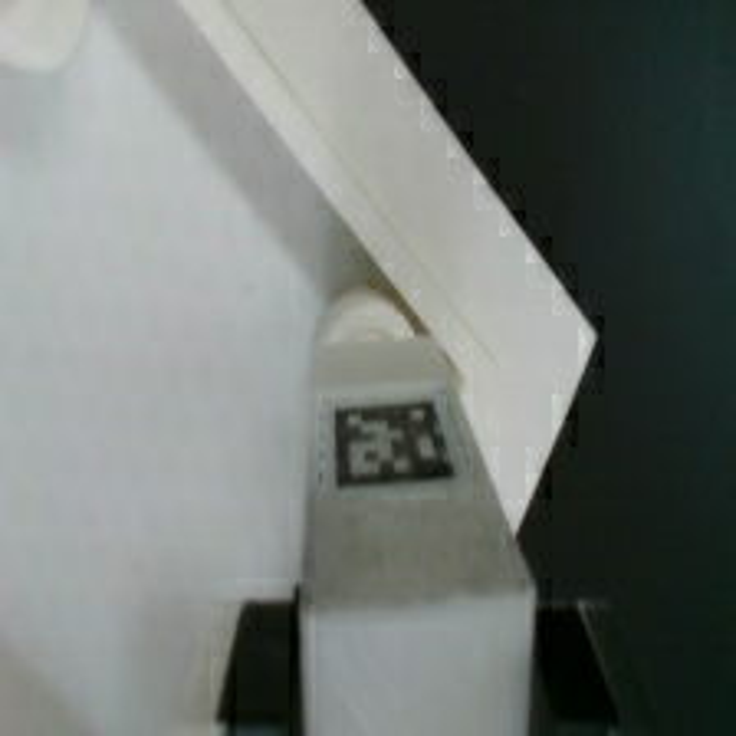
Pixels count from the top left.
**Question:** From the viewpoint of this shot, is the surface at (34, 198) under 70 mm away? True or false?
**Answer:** False

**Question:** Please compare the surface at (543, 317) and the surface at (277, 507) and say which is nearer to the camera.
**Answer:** The surface at (543, 317)

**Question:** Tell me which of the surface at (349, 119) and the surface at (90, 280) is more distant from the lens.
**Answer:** The surface at (90, 280)

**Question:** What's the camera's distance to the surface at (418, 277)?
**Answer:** ~137 mm

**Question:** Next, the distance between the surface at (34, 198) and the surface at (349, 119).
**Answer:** ~94 mm

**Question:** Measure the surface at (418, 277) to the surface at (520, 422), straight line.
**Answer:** ~37 mm

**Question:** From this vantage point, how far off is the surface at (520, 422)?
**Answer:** ~143 mm

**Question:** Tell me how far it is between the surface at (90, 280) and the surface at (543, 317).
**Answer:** ~131 mm

